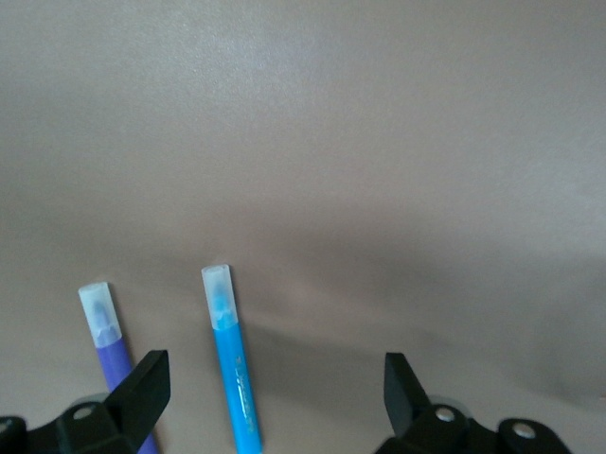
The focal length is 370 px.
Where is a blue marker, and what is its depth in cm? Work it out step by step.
Position in the image: (233, 357)
Opposite edges: (219, 363), (245, 358)
Size in pixels = √((245 − 219)² + (363 − 358)²) = 26 px
True size ≈ 1.5 cm
Depth = focal length × true size ÷ size in pixels = 370 × 1.5 ÷ 26 = 21.3 cm
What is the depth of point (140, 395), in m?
0.122
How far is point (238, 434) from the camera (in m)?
0.229
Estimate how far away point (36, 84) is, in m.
0.195
